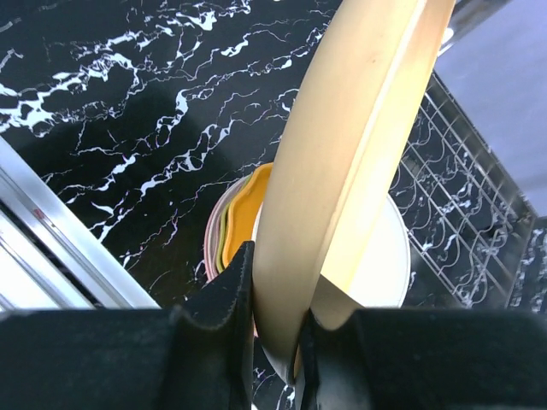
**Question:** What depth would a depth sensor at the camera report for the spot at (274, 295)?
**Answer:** Approx. 9.1 centimeters.

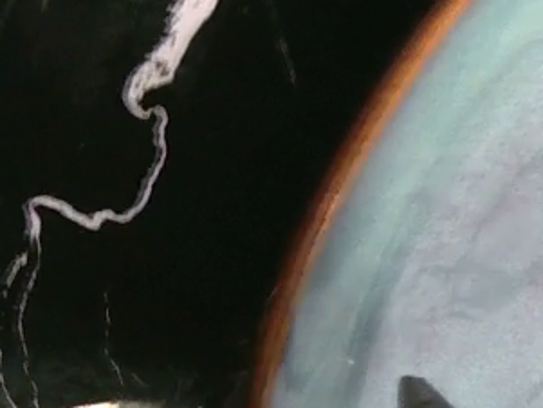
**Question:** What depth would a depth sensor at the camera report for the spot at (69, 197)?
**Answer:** Approx. 11.4 centimeters.

